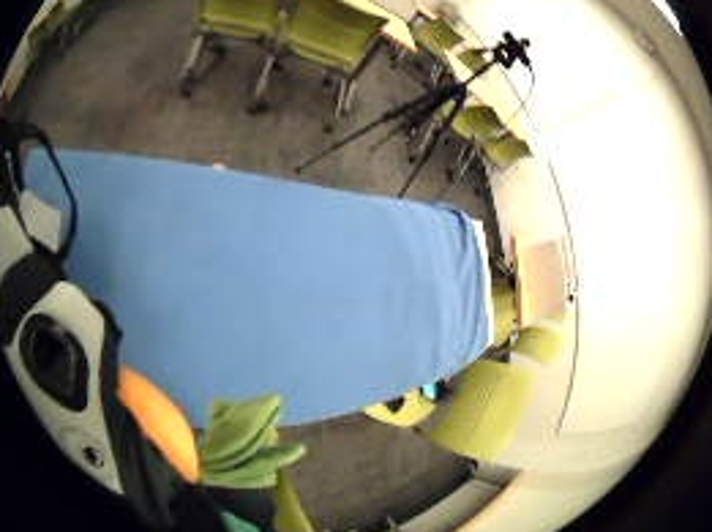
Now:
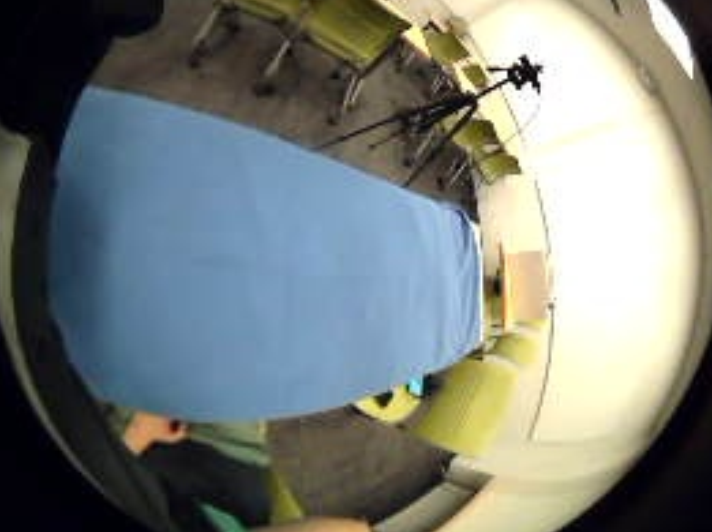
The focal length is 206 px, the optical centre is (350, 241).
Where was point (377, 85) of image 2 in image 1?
[373, 85]
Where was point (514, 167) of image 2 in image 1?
[525, 151]
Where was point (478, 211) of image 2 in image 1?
[494, 200]
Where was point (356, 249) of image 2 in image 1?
[331, 269]
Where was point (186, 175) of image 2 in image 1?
[167, 224]
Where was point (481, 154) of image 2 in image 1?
[488, 140]
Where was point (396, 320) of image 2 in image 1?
[382, 334]
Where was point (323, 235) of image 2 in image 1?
[295, 260]
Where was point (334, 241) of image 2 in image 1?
[306, 264]
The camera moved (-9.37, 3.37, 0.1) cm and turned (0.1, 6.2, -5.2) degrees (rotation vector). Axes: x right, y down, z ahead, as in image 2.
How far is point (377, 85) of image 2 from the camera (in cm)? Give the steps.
In image 1: (373, 85)
Lens distortion: too large to triangulate
Estimated depth ≈ 165.9 cm
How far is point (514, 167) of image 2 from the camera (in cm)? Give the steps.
In image 1: (525, 151)
Lens distortion: too large to triangulate
Estimated depth ≈ 163.0 cm
